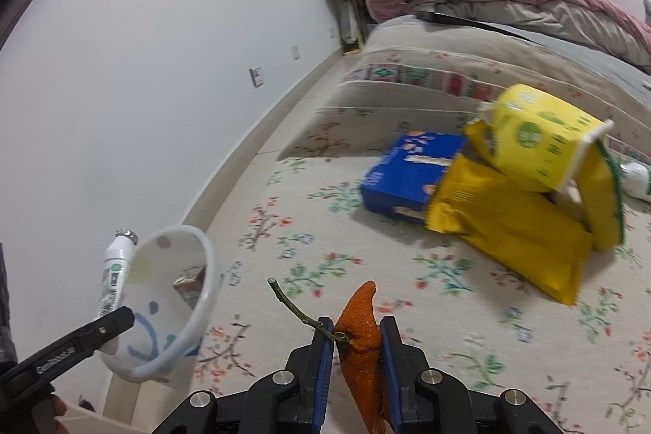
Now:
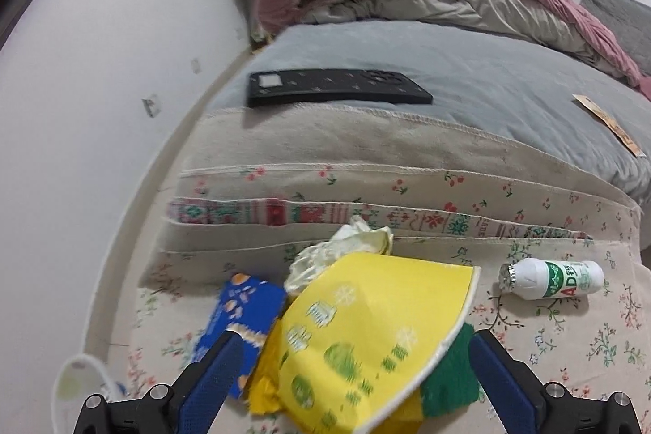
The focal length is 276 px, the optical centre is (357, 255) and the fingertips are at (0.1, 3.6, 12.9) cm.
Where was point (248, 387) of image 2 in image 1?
[429, 205]
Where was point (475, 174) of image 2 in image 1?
[587, 93]
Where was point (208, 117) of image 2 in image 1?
[388, 26]
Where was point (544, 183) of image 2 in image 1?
[631, 115]
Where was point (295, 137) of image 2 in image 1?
[468, 41]
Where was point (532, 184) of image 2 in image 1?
[623, 113]
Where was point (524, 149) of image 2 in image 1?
[615, 86]
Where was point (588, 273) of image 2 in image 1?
out of view
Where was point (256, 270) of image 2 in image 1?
[428, 132]
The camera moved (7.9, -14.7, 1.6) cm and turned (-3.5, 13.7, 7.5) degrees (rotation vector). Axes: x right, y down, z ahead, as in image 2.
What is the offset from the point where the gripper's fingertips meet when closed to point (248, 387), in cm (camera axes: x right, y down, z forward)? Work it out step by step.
In image 1: (429, 205)
Lens distortion: too large to triangulate
Depth by eye: about 17.3 cm
Right of the camera: about -7.9 cm
Down from the camera: about 9.6 cm
Offset = (right, down, depth) - fingertips = (-7.9, 9.6, 17.3) - (0.1, 3.6, 12.9) = (-8.0, 6.0, 4.4) cm
Is that point where the fingertips would close? no
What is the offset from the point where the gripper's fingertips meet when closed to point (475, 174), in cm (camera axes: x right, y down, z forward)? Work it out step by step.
In image 1: (587, 93)
Lens distortion: too large to triangulate
Depth by eye: about 19.9 cm
Right of the camera: about 9.4 cm
Down from the camera: about -6.4 cm
Offset = (right, down, depth) - fingertips = (9.4, -6.4, 19.9) - (0.1, 3.6, 12.9) = (9.3, -10.0, 7.0) cm
Is that point where the fingertips would close? no
